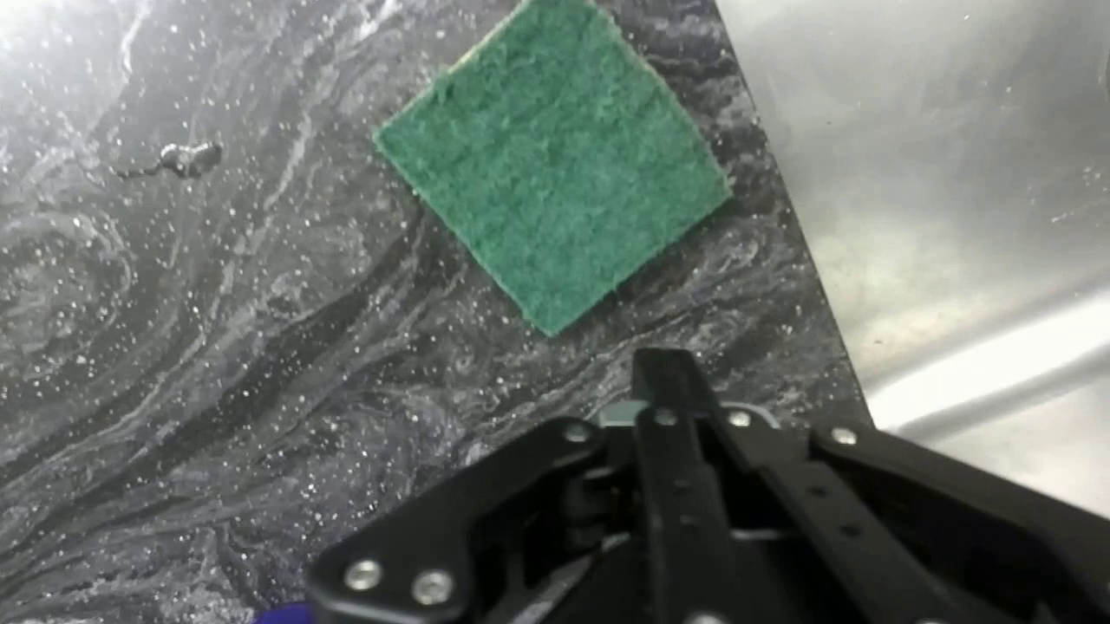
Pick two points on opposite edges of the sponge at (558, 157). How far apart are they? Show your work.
True span ≈ 8.0 cm
Edges: (468, 53), (647, 261)
Span in pixels = sqrt((647 - 468)^2 + (261 - 53)^2) = 274 px
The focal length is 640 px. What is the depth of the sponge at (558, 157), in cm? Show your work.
Depth = focal length * true span / span in pixels = 640 * 8.0 / 274 = 18.7 cm
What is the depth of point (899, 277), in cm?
35.5
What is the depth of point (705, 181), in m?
0.191
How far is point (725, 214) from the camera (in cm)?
20.0
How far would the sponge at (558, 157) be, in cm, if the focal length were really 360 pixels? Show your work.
Depth = focal length * true span / span in pixels = 360 * 8.0 / 274 = 10.5 cm
